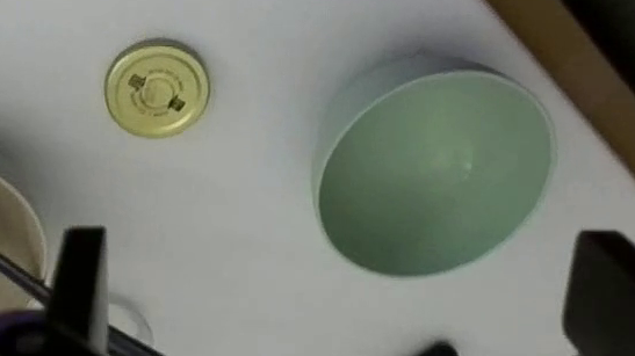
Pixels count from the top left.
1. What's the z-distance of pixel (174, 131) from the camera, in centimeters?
about 55.0 centimeters
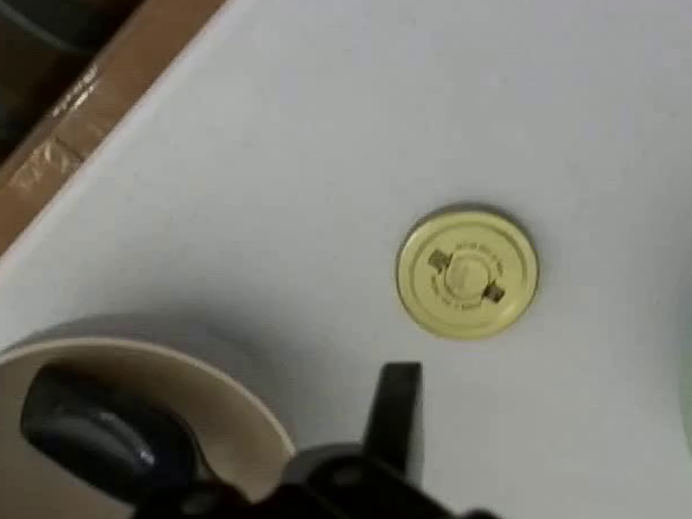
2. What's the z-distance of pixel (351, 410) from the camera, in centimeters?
about 42.2 centimeters
